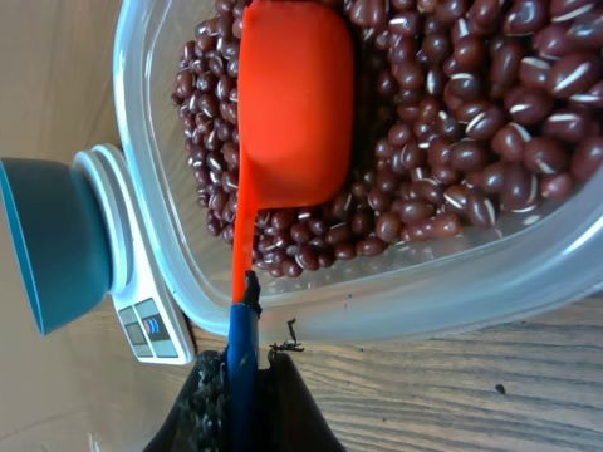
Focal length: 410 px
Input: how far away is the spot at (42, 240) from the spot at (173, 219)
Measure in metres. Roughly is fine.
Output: 0.20m
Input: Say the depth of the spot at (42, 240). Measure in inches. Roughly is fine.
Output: 11in
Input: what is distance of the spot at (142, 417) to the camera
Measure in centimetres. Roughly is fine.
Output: 53cm
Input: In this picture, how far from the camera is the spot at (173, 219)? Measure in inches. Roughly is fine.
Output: 6in
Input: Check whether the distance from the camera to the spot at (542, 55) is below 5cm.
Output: No
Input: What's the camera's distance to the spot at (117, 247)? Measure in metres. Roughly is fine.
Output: 0.33m
